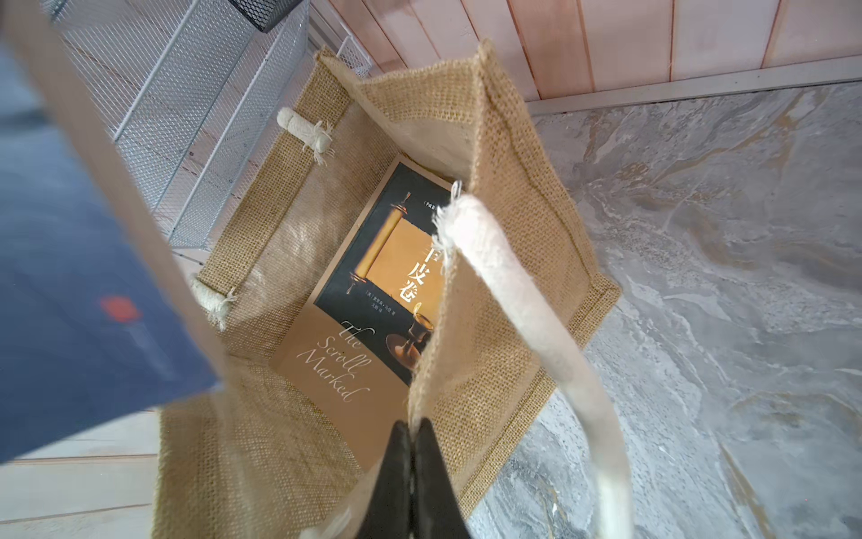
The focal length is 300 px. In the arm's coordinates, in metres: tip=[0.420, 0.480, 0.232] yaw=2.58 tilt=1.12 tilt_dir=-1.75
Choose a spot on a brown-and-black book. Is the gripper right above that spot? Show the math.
Brown-and-black book: at (373, 290)
Where the gripper would land: (579, 449)
Gap right in the image ≈ -0.096 m
Gap up in the image ≈ 0.102 m
Image right, in the arm's axes = (cos(yaw), sin(yaw)) = (cos(2.58), sin(2.58)) = (-0.846, 0.533)
Image up, in the arm's axes = (-sin(yaw), cos(yaw)) = (-0.533, -0.846)
Move = gap right × image right + gap up × image up = -0.096 × (-0.846, 0.533) + 0.102 × (-0.533, -0.846) = (0.027, -0.137) m
New position = tip + move = (0.420, 0.480) + (0.027, -0.137) = (0.447, 0.343) m
Length of the move = √(0.027² + (-0.137)²) = 0.140 m
Lined up (within 0.02 m)? 0.140 ≥ 0.02, so no
